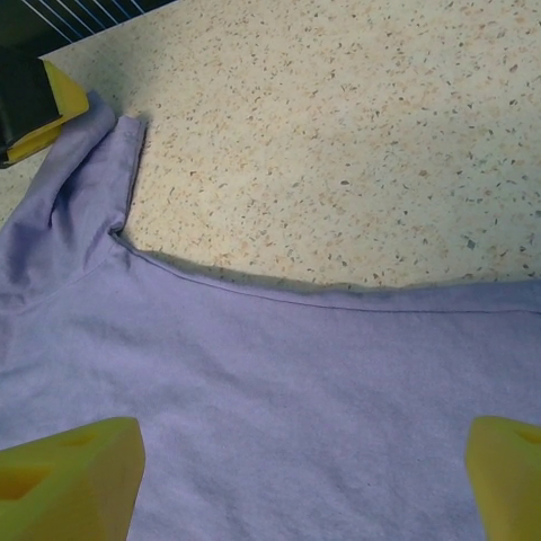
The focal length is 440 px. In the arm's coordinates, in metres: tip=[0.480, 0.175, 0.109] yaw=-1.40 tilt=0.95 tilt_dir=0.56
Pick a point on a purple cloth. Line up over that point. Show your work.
Purple cloth: at (301, 416)
Going straight down, the gripper lands at: (416, 446)
Error right in the picture: about -0.049 m
Error up in the picture: about 0.014 m
Picture right, in the arm's axes = (cos(yaw), sin(yaw)) = (cos(-1.40), sin(-1.40)) = (0.170, -0.985)
Picture up, in the arm's axes = (-sin(yaw), cos(yaw)) = (0.985, 0.170)
Move = error right * picture right + error up * picture up = -0.049 * (0.170, -0.985) + 0.014 * (0.985, 0.170) = (0.005, 0.051) m
New position = tip + move = (0.480, 0.175) + (0.005, 0.051) = (0.485, 0.226) m
Distance to move = sqrt(0.005^2 + 0.051^2) = 0.051 m
Already lined up (within 0.02 m)? 0.051 >= 0.02, so no
